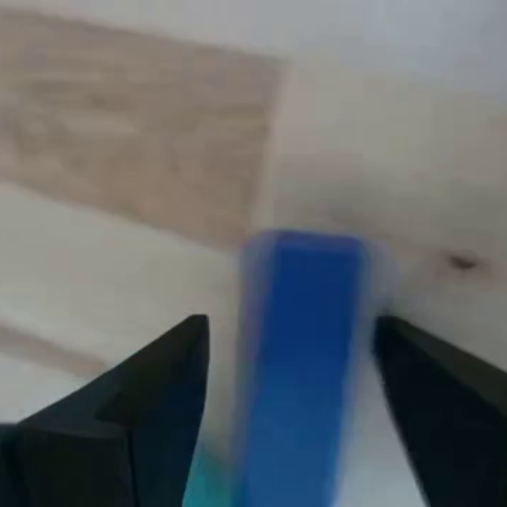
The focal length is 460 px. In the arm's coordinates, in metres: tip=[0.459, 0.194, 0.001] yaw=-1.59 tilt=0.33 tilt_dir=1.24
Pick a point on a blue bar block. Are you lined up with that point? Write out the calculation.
Blue bar block: pixel (308, 269)
Where the gripper would land: (301, 336)
Error right in the image ≈ 0.002 m
Error up in the image ≈ 0.018 m
Image right, in the arm's axes = (cos(yaw), sin(yaw)) = (cos(-1.59), sin(-1.59)) = (-0.019, -1.000)
Image up, in the arm's axes = (-sin(yaw), cos(yaw)) = (1.000, -0.019)
Move = error right × image right + error up × image up = 0.002 × (-0.019, -1.000) + 0.018 × (1.000, -0.019) = (0.018, -0.002) m
Goal = tip + move = (0.459, 0.194) + (0.018, -0.002) = (0.477, 0.192) m
Length of the move = √(0.018² + (-0.002)²) = 0.018 m
Lined up (within 0.02 m)? 0.018 < 0.02, so yes
